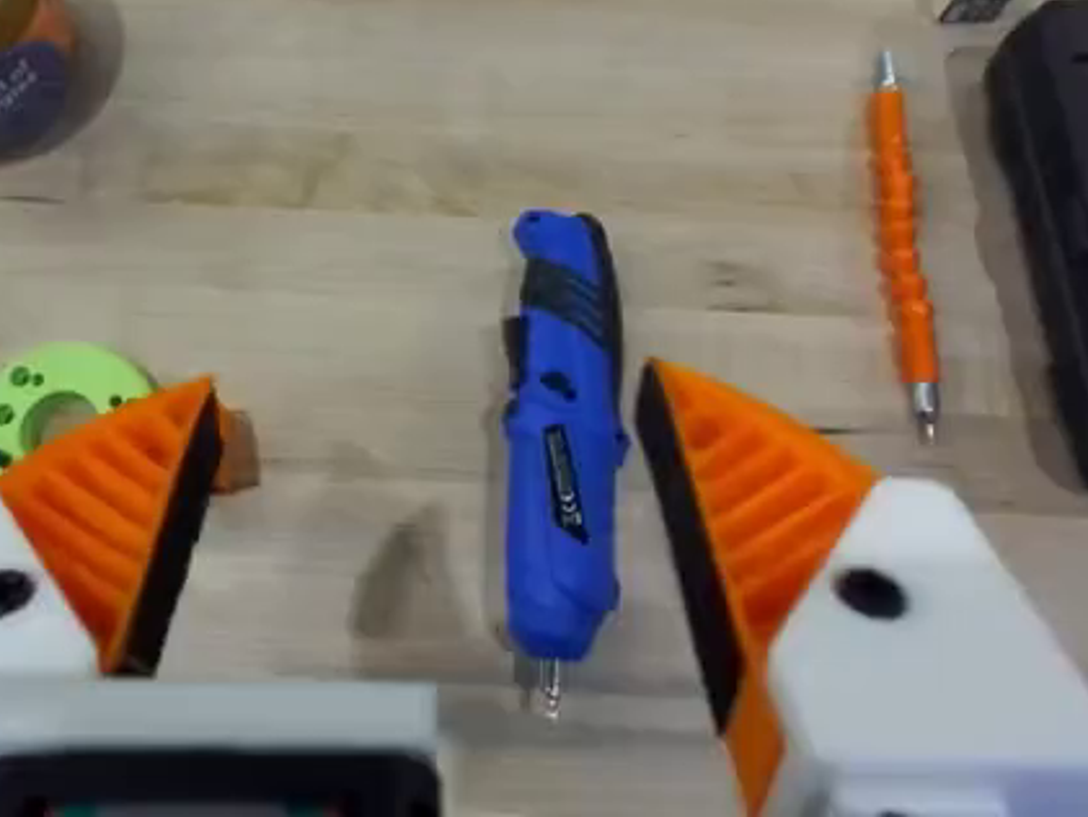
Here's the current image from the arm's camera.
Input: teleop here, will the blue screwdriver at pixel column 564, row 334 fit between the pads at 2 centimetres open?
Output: No.
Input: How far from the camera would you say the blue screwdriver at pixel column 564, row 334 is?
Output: 42.7 centimetres.
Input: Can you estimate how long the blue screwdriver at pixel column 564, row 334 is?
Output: 20.0 centimetres.
